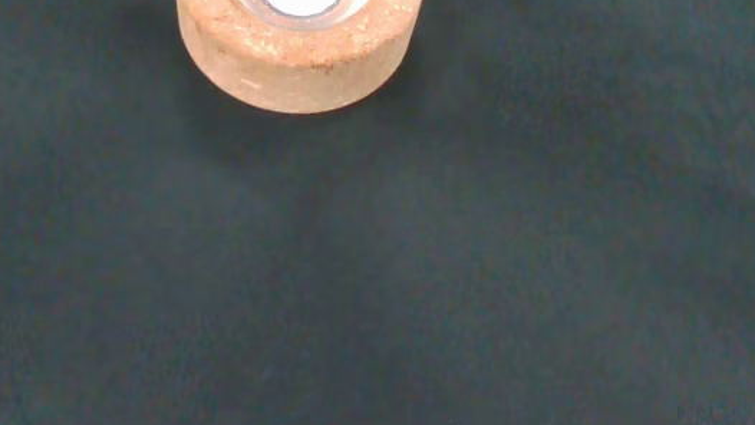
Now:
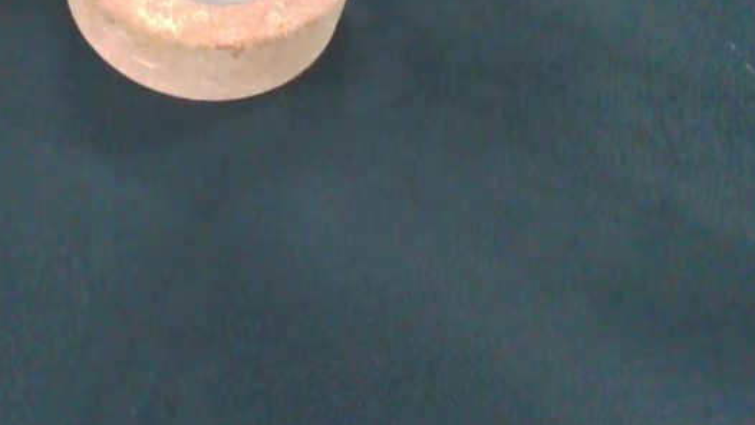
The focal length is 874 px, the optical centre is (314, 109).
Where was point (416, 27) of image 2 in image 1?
[480, 40]
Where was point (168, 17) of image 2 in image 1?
[269, 44]
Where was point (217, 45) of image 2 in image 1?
[311, 64]
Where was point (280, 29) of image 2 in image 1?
[363, 47]
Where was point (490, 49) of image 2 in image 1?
[546, 54]
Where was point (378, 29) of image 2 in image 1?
[445, 43]
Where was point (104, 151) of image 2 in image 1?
[220, 161]
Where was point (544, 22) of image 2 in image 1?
[595, 27]
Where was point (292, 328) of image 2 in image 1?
[389, 301]
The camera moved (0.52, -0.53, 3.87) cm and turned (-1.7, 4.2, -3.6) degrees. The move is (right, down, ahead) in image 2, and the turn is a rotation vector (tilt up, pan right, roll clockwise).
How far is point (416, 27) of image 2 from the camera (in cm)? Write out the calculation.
Match in image 1: (480, 40)
Lens distortion: small
Corrected for the turn = (480, 40) rotated by (1.7, -4.2, 3.6) degrees = (420, 23)
Shift in x = 420 - 416 = 4 px, too small to triangulate
Estimated depth ≈ 26.0 cm
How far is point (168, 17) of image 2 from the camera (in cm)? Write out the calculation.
Match in image 1: (269, 44)
Lens distortion: small
Corrected for the turn = (269, 44) rotated by (1.7, -4.2, 3.6) degrees = (209, 13)
Shift in x = 209 - 168 = 41 px
Pixels from centre = 209 - 314 = -105 px
Depth = (focal length · move right - pixels from centre · move ahead) / shift = (874 · 0.52 - (-105) · 3.87) / 41 = (454.48 - (-406.35)) / 41 = 860.83 / 41 = 21.0 cm
